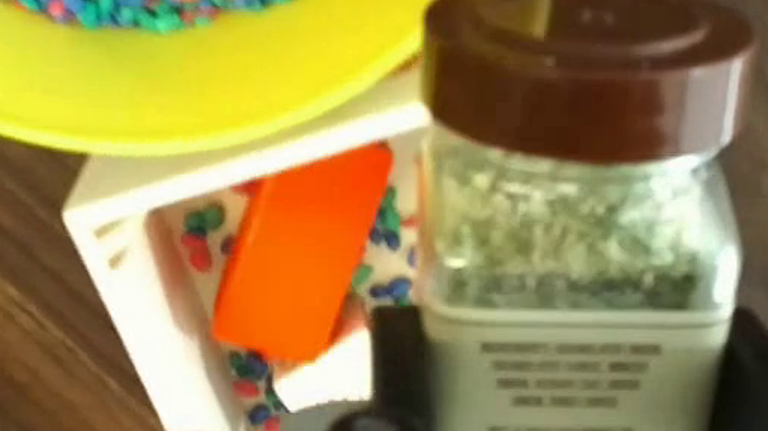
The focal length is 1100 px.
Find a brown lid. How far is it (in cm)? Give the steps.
Pixel: (588, 68)
Edge pixels: (425, 58), (747, 79)
Size in pixels = √((747 - 425)² + (79 - 58)²) = 323 px
True size ≈ 4.1 cm
Depth = focal length × true size / size in pixels = 1100 × 4.1 / 323 = 14.0 cm
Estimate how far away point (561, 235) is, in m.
0.145
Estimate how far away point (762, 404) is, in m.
0.141
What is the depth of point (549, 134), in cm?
13.7
